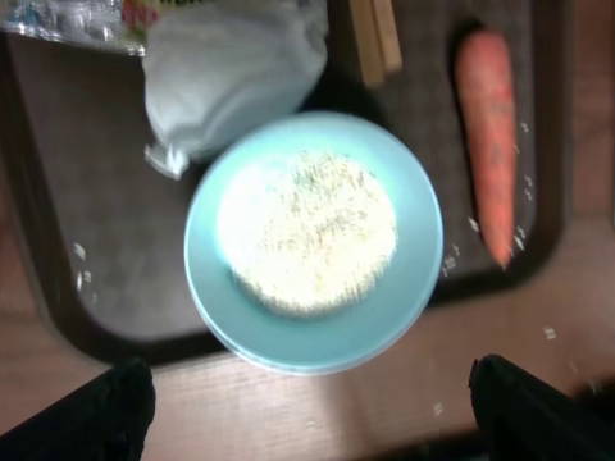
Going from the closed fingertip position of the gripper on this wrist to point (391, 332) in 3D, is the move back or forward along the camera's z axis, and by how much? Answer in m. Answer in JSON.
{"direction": "forward", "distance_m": 0.111}

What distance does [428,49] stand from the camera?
22.8 centimetres

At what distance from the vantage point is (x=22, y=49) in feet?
0.625

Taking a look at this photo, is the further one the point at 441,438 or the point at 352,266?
the point at 441,438

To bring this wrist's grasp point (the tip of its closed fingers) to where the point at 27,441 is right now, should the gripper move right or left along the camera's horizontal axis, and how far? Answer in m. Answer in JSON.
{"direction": "left", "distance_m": 0.039}

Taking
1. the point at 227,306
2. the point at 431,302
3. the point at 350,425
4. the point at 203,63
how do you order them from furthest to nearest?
the point at 350,425 > the point at 431,302 > the point at 227,306 > the point at 203,63

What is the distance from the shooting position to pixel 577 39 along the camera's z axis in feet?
0.813

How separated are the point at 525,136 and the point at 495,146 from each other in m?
0.042

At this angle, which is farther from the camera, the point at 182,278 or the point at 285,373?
the point at 285,373

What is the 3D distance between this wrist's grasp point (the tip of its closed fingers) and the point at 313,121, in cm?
11.5

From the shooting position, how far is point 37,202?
20.1 centimetres

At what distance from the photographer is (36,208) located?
0.659 ft

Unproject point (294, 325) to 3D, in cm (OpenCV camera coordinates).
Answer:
(-0.7, 5.1, 22.4)

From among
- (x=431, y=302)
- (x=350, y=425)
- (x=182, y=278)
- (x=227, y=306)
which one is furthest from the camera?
(x=350, y=425)

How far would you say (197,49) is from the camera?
0.176 meters

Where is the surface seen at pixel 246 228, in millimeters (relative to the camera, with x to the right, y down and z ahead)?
(-32, -1, 220)

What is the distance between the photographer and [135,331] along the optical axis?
0.226 metres

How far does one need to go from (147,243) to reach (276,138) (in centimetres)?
9.1

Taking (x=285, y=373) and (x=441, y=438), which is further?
(x=441, y=438)

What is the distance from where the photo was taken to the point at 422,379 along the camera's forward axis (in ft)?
0.900

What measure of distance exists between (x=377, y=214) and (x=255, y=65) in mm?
97

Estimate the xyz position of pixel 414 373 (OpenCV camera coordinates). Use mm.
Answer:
(70, 94, 272)

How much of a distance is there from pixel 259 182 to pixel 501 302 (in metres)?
0.180

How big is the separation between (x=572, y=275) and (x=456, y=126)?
0.138 metres

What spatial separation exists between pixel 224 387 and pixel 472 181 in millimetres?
193

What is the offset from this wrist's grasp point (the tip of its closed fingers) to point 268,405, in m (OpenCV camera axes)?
(-0.024, 0.074, 0.161)

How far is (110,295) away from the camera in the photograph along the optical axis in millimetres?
220
